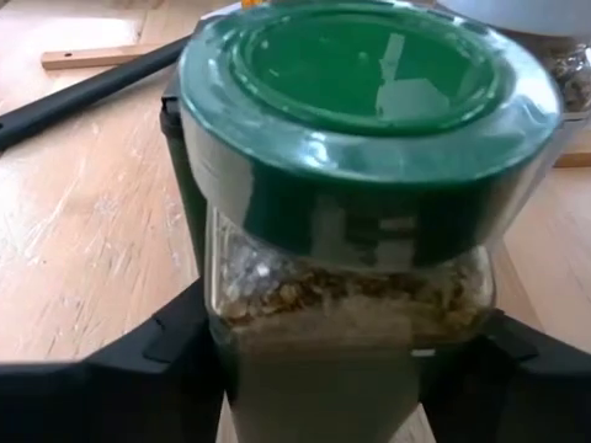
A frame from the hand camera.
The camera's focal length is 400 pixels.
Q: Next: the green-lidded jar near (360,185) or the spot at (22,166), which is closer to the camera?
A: The green-lidded jar near (360,185) is nearer the lens.
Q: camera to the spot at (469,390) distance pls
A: Looks like 0.071 metres.
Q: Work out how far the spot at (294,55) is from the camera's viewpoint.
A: That's 0.067 metres.
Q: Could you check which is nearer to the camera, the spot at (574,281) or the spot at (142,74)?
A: I'd say the spot at (574,281).
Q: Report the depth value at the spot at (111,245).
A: 0.160 metres.
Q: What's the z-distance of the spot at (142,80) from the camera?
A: It's about 0.247 metres away.
